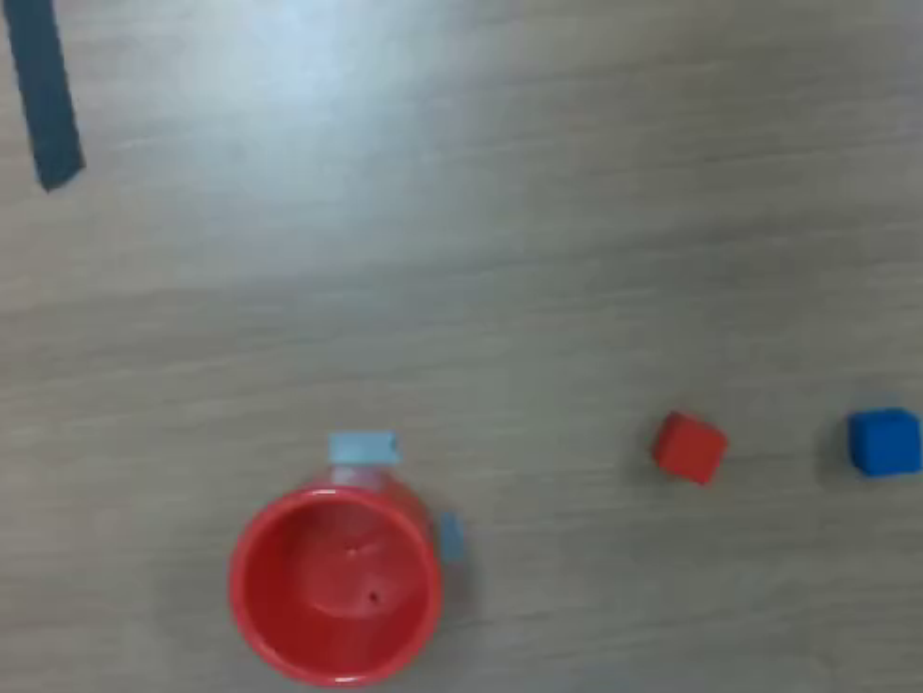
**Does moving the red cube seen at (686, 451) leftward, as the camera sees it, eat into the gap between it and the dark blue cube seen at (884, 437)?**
no

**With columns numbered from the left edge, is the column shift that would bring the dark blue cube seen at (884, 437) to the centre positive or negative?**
negative

